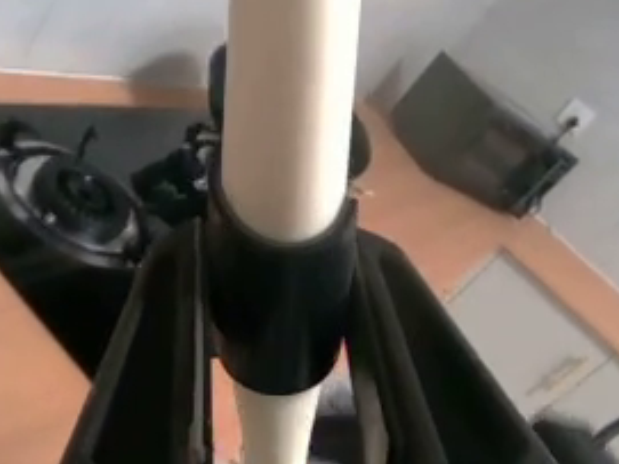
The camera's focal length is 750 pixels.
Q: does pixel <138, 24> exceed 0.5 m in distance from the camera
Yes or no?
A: Yes
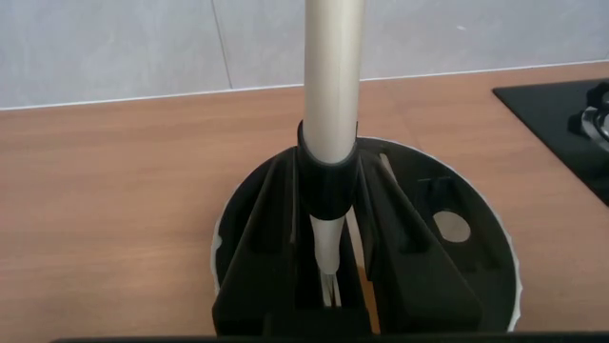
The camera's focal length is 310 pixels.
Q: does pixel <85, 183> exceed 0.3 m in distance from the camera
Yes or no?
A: Yes
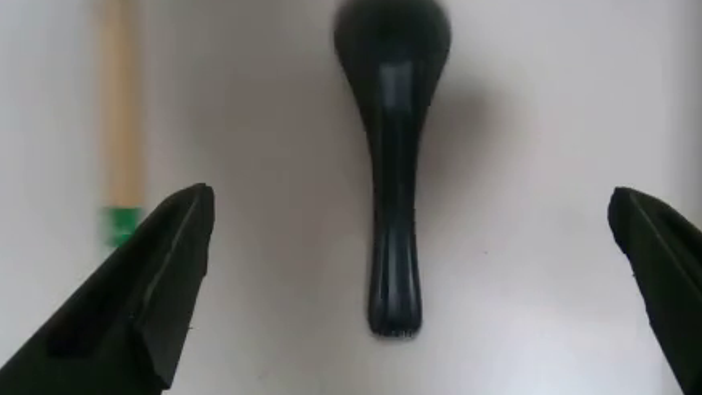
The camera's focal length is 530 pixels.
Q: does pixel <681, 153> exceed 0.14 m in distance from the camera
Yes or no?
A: Yes
